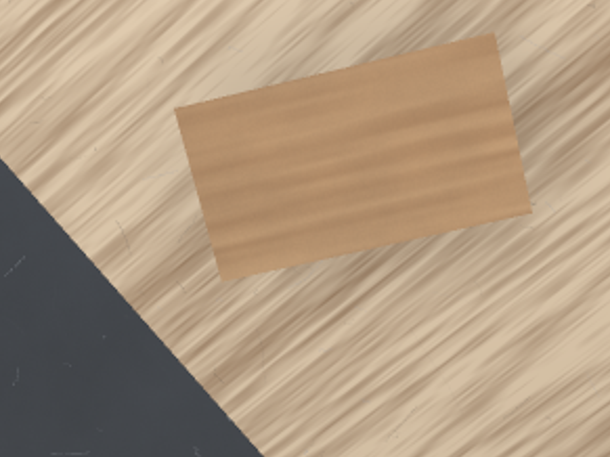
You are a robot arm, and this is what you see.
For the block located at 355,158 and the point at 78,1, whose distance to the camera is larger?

The point at 78,1.

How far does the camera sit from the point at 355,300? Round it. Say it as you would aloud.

Forty centimetres.

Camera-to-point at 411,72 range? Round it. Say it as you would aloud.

Thirty-three centimetres.

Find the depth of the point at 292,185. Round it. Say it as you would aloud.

Thirty-five centimetres.

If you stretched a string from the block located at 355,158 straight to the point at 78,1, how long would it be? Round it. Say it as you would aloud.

Twelve centimetres.

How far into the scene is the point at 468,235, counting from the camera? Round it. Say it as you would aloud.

Thirty-nine centimetres.

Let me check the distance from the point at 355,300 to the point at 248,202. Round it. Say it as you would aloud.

Seven centimetres.

